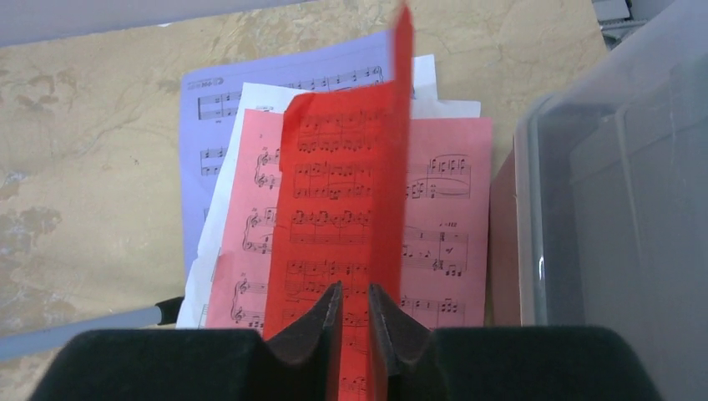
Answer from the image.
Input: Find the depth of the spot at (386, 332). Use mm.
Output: 88
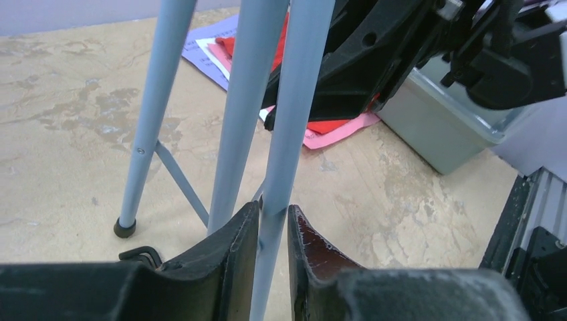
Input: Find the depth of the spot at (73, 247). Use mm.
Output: 277
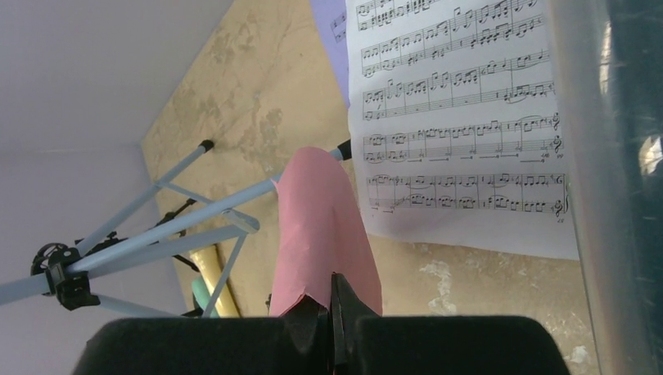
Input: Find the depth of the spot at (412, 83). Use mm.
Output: 321
